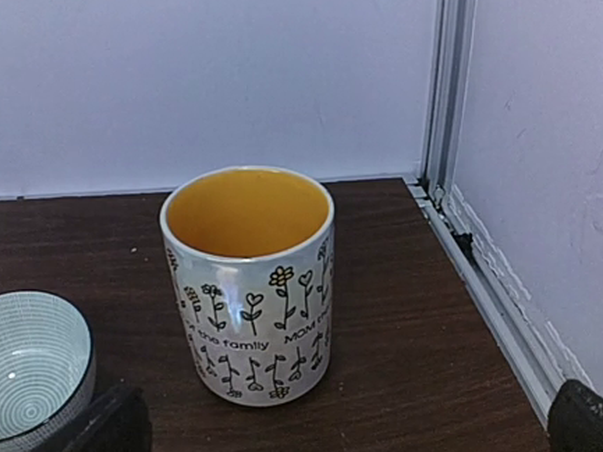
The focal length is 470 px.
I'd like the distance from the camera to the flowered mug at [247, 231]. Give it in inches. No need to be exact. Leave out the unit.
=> 11
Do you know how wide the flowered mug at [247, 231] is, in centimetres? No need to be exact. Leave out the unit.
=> 8
